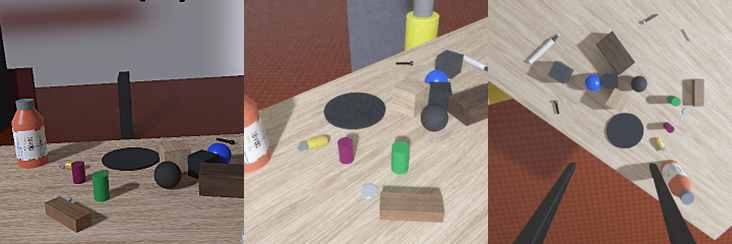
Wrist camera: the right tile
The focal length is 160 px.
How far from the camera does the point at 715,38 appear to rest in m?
0.351

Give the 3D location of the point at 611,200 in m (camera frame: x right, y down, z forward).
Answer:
(0.018, 0.610, 1.301)

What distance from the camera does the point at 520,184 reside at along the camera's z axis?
1272mm

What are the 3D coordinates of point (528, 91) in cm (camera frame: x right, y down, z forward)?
(-20.3, -7.7, 40.4)

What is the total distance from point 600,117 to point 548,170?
0.985 meters

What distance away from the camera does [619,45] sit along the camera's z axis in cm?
33.5

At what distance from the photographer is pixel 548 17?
350 mm

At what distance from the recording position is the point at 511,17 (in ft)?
1.158

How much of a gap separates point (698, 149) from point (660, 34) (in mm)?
327

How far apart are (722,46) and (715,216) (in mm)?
514

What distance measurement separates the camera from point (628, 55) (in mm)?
341

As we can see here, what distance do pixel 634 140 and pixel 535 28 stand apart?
0.365 metres

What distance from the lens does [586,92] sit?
1.314 feet

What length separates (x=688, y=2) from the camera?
12.97 inches

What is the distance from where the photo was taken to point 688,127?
0.423 meters

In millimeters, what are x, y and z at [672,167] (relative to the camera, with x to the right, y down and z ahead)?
(168, 120, 418)
